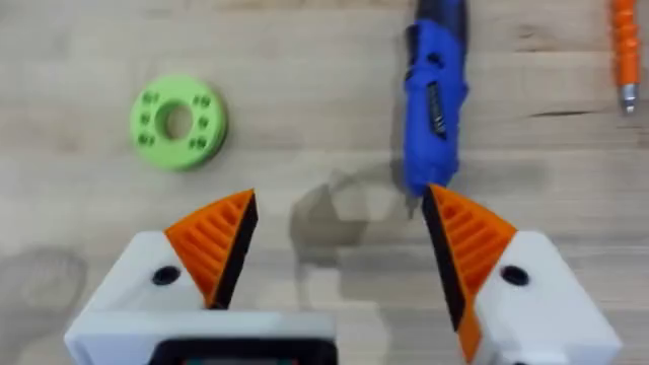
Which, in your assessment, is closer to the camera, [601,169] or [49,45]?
[601,169]

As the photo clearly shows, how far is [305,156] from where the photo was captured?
1.193 feet

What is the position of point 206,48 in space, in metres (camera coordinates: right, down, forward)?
(-0.124, -0.130, 0.375)

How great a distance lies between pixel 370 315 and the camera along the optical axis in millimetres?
352

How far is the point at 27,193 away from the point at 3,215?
0.035 m

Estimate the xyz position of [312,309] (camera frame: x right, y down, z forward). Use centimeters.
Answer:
(-1.6, 12.8, 35.6)

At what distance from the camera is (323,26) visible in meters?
0.367

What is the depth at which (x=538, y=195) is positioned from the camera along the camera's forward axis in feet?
1.135

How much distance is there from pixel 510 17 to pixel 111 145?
41.5cm

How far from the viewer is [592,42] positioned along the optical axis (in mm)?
349

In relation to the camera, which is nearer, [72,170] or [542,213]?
[542,213]

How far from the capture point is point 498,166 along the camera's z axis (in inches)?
13.78

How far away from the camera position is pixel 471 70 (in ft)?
1.166

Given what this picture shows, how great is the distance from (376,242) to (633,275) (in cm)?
23.3

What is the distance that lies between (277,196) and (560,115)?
0.916ft

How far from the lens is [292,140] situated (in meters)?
0.365

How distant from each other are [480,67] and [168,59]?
0.309m

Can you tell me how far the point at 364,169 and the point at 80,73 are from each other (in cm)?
31.0

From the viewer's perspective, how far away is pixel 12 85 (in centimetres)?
38.9

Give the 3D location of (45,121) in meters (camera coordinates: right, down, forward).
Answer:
(-0.296, -0.058, 0.385)

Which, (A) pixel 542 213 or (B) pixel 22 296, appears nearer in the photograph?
(A) pixel 542 213
